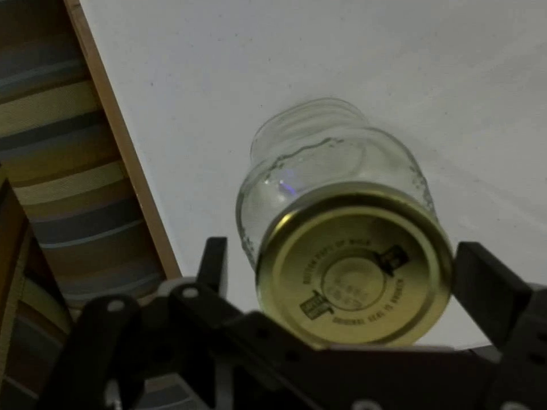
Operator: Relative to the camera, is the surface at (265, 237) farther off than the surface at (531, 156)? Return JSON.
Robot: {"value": false}
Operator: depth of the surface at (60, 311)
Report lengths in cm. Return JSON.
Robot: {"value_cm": 42.0}
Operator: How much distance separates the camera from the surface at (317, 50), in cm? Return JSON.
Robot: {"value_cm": 27.3}
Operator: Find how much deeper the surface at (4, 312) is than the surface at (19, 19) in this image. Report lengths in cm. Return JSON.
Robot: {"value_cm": 5.8}
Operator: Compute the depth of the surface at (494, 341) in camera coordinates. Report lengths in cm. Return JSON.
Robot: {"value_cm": 13.5}
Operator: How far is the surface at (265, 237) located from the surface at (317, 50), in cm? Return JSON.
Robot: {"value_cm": 17.4}
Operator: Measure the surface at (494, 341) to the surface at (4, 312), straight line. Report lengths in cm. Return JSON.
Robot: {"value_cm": 39.6}
